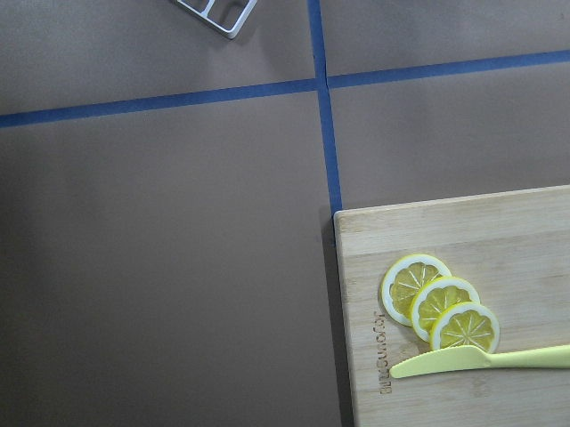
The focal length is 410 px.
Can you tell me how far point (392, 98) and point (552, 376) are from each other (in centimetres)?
27.7

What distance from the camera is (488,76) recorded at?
1.146ft

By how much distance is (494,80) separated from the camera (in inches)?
13.76

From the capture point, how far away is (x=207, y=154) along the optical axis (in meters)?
0.348

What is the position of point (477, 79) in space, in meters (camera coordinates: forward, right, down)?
(0.349, 0.162, -0.115)

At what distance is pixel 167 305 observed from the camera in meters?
0.354

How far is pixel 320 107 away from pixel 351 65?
4.3cm

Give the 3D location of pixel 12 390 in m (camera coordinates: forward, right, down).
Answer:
(0.353, -0.235, 0.150)

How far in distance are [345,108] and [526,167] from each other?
0.164 m

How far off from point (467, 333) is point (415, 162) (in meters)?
0.148

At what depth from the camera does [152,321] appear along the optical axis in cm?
35.4

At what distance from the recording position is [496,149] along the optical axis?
35.3cm

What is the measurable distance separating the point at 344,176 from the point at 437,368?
0.178 meters

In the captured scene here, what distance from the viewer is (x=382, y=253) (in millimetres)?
341

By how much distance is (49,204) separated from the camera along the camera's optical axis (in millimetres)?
346

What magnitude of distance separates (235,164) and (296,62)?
9.8cm

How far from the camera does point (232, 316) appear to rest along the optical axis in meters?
0.356

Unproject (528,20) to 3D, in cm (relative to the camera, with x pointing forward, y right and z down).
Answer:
(34.7, 20.5, -16.5)
